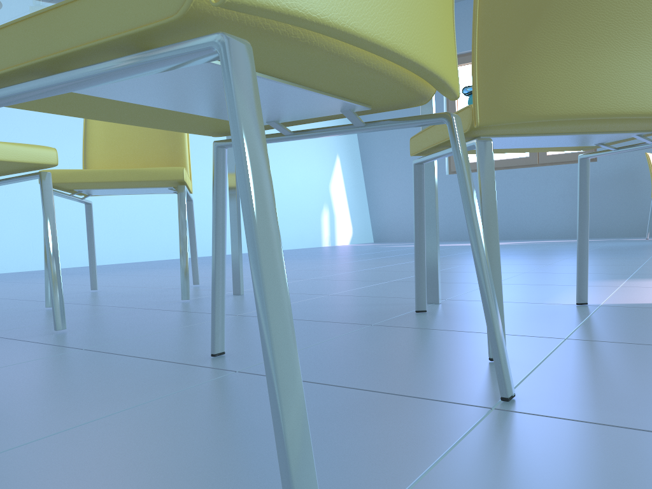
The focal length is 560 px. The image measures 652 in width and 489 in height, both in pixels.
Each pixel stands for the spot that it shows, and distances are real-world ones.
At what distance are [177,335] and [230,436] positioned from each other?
1.85ft

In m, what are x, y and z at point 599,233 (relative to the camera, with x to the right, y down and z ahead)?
(2.55, -0.10, 5.27)

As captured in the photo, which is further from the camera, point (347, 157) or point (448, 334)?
point (347, 157)

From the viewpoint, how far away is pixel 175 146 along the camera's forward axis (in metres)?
1.95

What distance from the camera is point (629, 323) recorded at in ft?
3.34

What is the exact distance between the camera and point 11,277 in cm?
286

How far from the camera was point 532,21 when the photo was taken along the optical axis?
0.80 meters

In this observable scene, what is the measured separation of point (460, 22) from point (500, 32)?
5608 mm

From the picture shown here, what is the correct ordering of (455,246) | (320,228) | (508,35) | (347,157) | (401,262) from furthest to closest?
1. (347,157)
2. (320,228)
3. (455,246)
4. (401,262)
5. (508,35)

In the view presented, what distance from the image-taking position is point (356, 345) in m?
0.92

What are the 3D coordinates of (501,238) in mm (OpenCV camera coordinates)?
(1794, -62, 5774)

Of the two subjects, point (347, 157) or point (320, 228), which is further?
point (347, 157)

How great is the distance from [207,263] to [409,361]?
2.86 m

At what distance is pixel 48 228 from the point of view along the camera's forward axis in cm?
115

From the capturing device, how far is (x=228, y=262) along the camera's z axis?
11.5 feet

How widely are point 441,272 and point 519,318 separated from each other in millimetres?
1121

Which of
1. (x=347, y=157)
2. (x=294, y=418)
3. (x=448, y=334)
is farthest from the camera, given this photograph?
(x=347, y=157)

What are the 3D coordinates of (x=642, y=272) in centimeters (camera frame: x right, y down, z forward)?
(107, 10, 191)

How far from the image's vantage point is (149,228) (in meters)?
4.10

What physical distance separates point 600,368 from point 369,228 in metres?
5.85

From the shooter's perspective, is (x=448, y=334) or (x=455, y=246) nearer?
(x=448, y=334)

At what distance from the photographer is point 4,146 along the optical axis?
1058mm

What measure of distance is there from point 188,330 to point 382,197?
550cm
